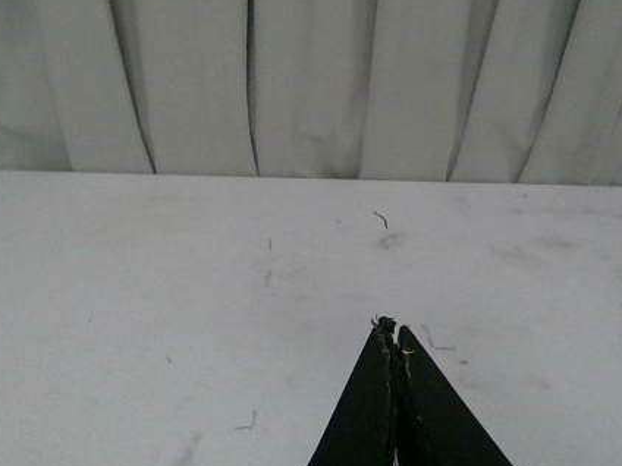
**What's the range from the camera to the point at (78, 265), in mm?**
553 mm

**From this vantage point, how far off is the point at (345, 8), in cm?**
55.2 cm

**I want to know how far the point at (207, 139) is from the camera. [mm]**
653 mm

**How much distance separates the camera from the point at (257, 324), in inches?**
19.4 in

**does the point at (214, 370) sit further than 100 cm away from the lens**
no

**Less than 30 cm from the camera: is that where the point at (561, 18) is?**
no

